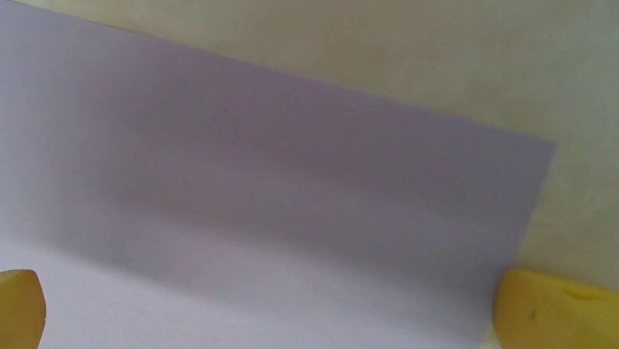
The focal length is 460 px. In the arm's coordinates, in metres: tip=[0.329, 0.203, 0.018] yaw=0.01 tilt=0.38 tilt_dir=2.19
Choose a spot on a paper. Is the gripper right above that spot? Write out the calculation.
Paper: at (299, 237)
Spot straight below the gripper: (279, 274)
Offset right in the image: about 0.004 m
Offset up in the image: about 0.008 m
Image right, in the arm's axes = (cos(yaw), sin(yaw)) = (cos(0.01), sin(0.01)) = (1.000, 0.010)
Image up, in the arm's axes = (-sin(yaw), cos(yaw)) = (-0.010, 1.000)
Move = offset right * image right + offset up * image up = 0.004 * (1.000, 0.010) + 0.008 * (-0.010, 1.000) = (0.004, 0.008) m
New position = tip + move = (0.329, 0.203) + (0.004, 0.008) = (0.333, 0.211) m
Distance to move = sqrt(0.004^2 + 0.008^2) = 0.009 m
Lined up (within 0.02 m)? 0.009 < 0.02, so yes
